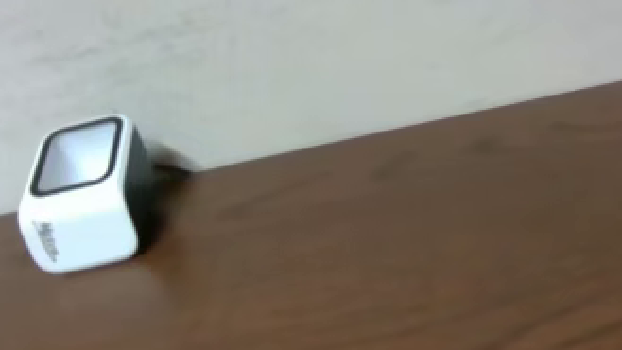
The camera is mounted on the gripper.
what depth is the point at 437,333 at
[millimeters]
Close to 345mm.
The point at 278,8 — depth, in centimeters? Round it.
That's 57cm.
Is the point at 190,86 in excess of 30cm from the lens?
Yep.
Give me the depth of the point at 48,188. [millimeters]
522mm from the camera.
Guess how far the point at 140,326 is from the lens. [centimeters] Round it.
Somewhere near 43cm.
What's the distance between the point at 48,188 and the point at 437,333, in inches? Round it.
13in
